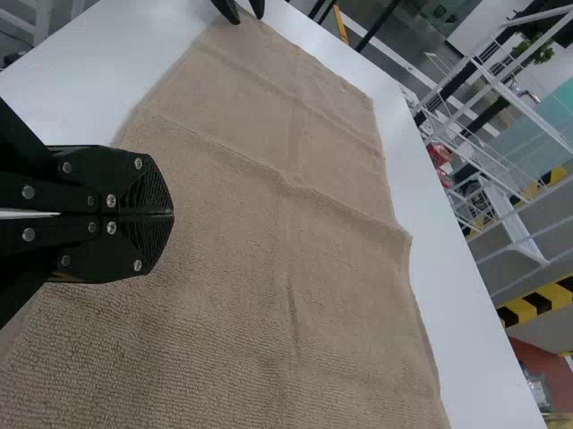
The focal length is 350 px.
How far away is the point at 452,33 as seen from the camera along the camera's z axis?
8232 mm

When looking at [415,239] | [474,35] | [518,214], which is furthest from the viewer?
[474,35]

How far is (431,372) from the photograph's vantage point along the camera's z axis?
33.0 cm

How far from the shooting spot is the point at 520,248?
175.6cm

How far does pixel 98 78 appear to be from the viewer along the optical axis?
1.065 feet

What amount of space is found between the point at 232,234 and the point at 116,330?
0.116 metres

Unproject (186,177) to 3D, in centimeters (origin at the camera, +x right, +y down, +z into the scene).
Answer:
(-8.9, -3.0, 30.3)

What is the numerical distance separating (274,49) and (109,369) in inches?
21.47

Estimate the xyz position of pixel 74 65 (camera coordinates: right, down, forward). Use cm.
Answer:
(-19.5, -13.4, 31.6)

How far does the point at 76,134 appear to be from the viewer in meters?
0.271

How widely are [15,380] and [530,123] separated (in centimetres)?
275.2

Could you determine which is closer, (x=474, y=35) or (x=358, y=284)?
(x=358, y=284)

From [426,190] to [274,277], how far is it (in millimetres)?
406

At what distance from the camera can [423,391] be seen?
0.308 metres

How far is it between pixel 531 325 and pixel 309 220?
226.4 centimetres

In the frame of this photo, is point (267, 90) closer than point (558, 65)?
Yes

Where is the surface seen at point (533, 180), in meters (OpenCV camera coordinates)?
(1.458, -0.190, 2.101)

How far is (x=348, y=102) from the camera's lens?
0.643 metres

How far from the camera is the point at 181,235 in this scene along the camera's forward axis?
26.3 centimetres

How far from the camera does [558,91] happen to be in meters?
2.237

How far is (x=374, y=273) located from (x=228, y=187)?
17.7cm

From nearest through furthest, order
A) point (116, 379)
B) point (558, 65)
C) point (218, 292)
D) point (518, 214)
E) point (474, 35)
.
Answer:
point (116, 379)
point (218, 292)
point (518, 214)
point (558, 65)
point (474, 35)
